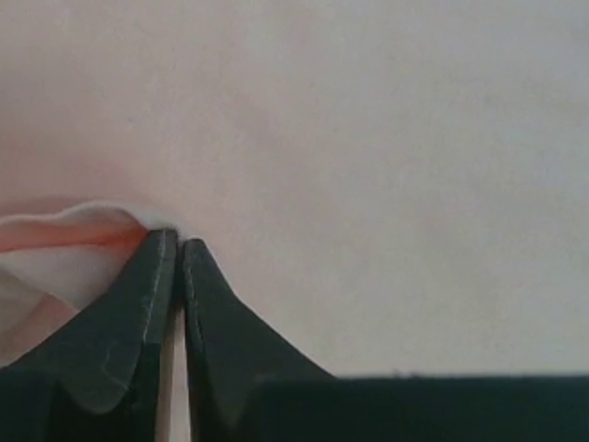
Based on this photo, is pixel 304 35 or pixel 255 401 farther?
pixel 304 35

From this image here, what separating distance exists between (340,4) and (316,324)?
8.3 centimetres

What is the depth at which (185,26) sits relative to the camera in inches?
6.52

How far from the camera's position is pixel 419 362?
203mm

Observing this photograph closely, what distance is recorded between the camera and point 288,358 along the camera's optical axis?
3.37 inches

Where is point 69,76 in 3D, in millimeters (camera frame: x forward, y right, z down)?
(156, -52, -33)

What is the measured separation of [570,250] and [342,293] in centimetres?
7.2

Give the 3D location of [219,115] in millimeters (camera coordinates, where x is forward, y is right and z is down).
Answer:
(172, -18, -26)

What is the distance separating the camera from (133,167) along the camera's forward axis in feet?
0.542

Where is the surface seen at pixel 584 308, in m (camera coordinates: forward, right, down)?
(0.222, 0.083, 0.025)

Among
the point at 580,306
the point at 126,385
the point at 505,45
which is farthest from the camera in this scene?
the point at 580,306

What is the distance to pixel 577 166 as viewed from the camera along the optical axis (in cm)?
21.5

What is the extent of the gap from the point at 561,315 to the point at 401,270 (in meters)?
0.054

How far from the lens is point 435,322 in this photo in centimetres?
20.3

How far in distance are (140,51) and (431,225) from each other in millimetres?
91

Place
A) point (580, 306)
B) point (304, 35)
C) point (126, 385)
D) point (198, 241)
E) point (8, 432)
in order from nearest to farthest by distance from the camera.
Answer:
point (8, 432), point (126, 385), point (198, 241), point (304, 35), point (580, 306)

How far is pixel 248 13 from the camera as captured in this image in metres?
0.171

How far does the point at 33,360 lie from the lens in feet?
0.259

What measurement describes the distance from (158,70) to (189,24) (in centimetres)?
1.4

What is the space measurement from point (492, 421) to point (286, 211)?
0.148 metres

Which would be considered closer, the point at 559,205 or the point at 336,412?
the point at 336,412

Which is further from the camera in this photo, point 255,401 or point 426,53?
point 426,53

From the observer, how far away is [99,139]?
161 mm
